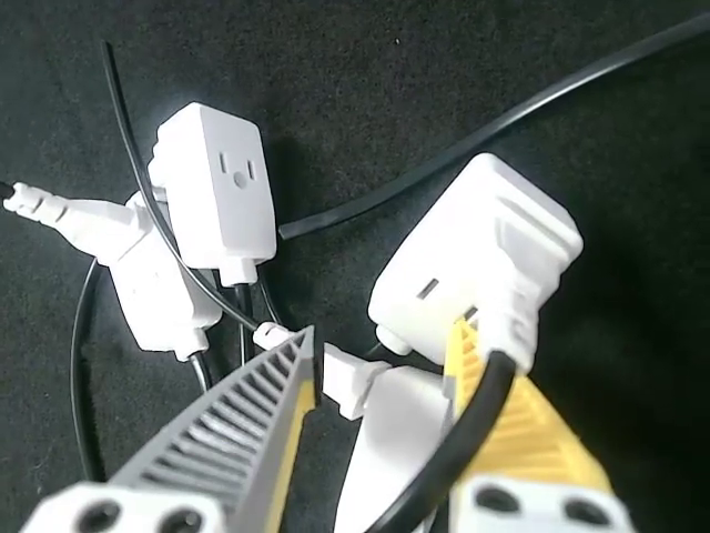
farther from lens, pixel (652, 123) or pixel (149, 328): pixel (149, 328)
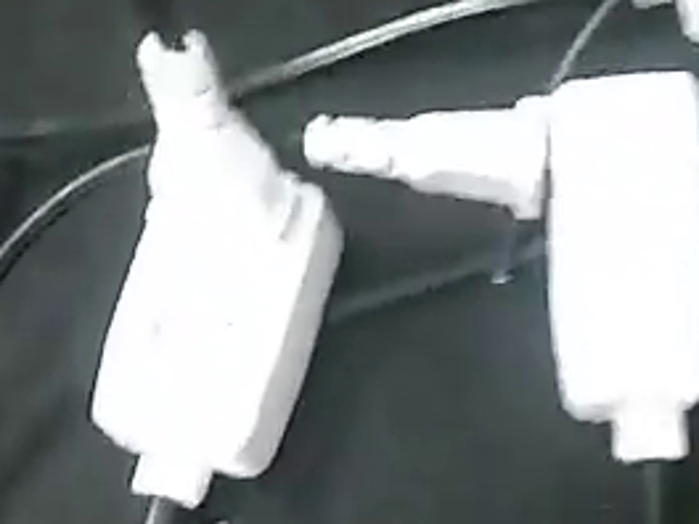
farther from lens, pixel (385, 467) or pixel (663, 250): pixel (385, 467)
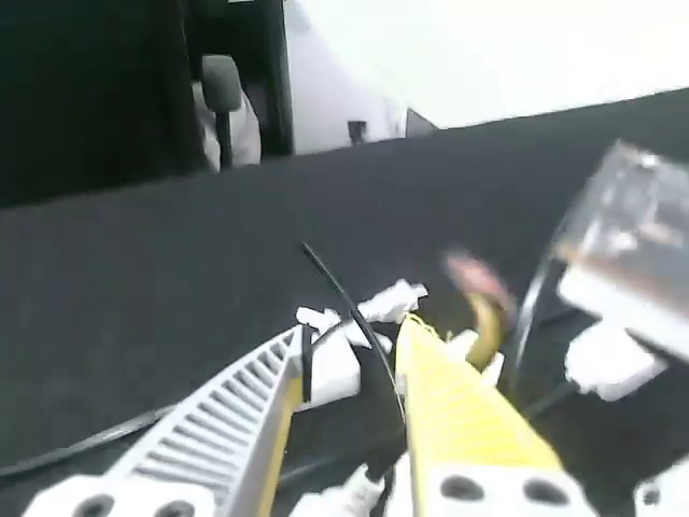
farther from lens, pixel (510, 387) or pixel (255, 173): pixel (255, 173)
